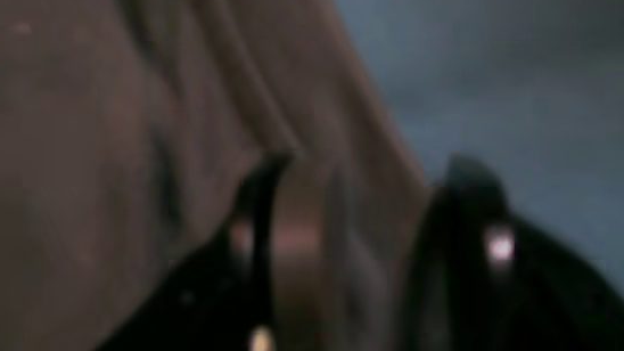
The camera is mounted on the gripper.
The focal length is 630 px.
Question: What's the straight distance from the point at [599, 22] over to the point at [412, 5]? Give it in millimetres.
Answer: 32 millimetres

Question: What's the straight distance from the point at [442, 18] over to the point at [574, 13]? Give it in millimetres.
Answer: 22 millimetres

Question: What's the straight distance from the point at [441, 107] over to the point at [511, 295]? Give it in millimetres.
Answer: 42 millimetres

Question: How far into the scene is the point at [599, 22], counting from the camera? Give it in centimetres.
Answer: 10.1 centimetres

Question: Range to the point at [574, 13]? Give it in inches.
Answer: 4.0 inches

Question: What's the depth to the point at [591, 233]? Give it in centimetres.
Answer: 10.0 centimetres

